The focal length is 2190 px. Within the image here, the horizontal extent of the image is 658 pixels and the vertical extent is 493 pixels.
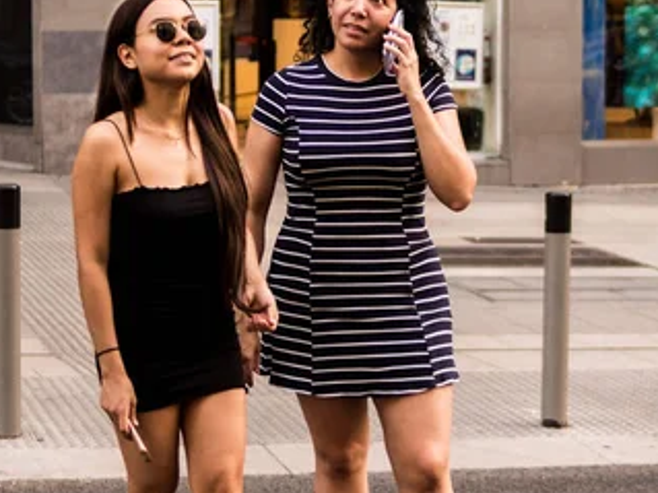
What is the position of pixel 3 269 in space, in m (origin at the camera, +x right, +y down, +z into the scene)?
(-1.33, 0.09, 8.92)

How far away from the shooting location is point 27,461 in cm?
848

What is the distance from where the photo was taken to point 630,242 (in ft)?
53.0

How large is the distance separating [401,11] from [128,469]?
56.1 inches

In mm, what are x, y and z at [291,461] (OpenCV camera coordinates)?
(-146, 842, 8617)

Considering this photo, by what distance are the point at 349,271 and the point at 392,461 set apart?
0.52 metres

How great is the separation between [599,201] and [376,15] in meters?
13.7

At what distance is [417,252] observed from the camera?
230 inches

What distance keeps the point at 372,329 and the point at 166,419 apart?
69 centimetres

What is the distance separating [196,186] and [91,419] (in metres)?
4.05

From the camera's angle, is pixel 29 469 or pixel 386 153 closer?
pixel 386 153

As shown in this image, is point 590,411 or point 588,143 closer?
point 590,411

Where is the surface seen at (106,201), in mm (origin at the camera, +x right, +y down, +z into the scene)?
(-542, -110, 5331)

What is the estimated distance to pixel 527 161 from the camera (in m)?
20.0

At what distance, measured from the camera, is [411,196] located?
5.82 m

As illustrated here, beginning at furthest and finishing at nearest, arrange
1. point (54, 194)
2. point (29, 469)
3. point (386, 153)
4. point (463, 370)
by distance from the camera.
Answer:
1. point (54, 194)
2. point (463, 370)
3. point (29, 469)
4. point (386, 153)

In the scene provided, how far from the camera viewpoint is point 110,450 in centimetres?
871

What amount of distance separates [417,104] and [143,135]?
2.35 ft

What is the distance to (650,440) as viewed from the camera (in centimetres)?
922

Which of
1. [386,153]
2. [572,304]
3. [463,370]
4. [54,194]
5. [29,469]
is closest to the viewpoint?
[386,153]

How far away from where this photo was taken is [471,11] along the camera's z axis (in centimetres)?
2019

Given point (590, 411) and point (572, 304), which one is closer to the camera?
point (590, 411)

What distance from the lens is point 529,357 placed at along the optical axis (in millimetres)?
11105
